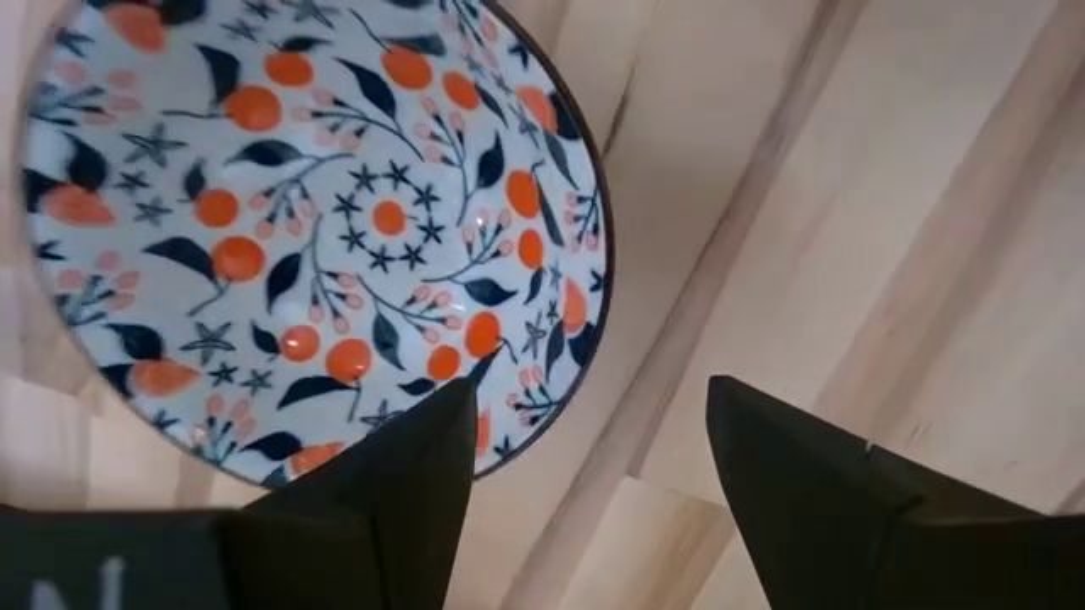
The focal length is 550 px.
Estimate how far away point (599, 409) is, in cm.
17.9
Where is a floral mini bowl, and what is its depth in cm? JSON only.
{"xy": [306, 227], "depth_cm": 14.7}
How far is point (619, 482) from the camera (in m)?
0.19
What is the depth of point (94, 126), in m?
0.10
